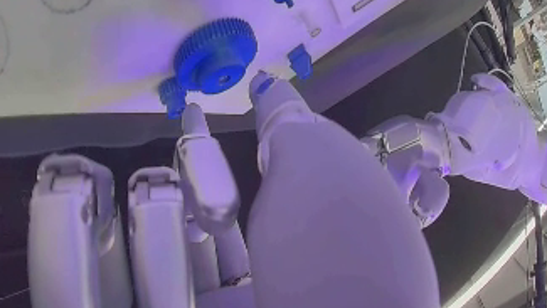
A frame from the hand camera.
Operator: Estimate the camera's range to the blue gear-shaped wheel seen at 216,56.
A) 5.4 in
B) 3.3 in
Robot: A
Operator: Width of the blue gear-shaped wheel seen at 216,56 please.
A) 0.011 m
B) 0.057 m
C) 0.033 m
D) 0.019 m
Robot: B
